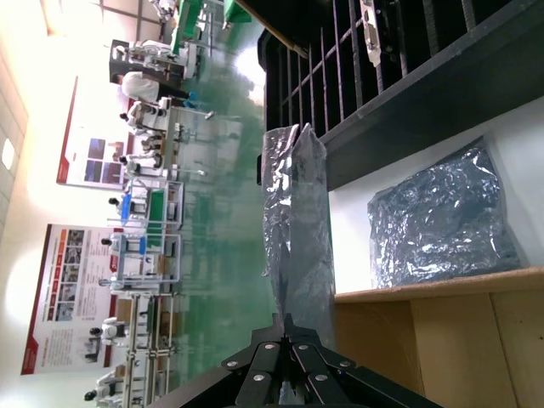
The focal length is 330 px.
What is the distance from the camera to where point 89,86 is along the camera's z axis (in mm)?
7449

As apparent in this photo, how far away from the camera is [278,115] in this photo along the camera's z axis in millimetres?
672

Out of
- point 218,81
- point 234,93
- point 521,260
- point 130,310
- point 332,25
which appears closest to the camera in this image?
point 521,260

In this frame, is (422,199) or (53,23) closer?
(422,199)

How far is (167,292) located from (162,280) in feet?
0.880

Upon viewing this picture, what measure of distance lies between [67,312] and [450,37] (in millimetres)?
7746

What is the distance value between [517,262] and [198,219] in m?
5.333

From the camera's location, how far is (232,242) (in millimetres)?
3851

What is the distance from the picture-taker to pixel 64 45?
7368 mm

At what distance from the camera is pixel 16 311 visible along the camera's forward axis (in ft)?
20.210

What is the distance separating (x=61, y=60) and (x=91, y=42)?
78.7 centimetres

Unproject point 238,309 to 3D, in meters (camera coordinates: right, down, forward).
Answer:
(-0.326, 1.117, 3.469)

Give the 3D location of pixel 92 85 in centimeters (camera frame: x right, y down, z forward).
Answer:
(-401.0, -264.3, 746.6)

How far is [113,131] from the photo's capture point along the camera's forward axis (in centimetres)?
747.4

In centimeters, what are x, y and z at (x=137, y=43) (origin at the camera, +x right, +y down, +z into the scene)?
(-244.3, -292.6, 609.8)

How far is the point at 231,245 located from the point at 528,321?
3619 mm

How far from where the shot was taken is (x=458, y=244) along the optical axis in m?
0.413

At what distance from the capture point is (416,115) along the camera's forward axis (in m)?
0.390

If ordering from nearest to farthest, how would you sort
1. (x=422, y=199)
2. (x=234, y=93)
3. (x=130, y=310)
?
1. (x=422, y=199)
2. (x=234, y=93)
3. (x=130, y=310)

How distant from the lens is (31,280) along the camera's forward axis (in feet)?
20.804

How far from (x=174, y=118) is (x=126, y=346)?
4438mm

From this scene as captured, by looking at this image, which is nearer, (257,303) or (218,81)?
(257,303)

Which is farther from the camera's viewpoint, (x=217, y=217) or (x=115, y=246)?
(x=115, y=246)
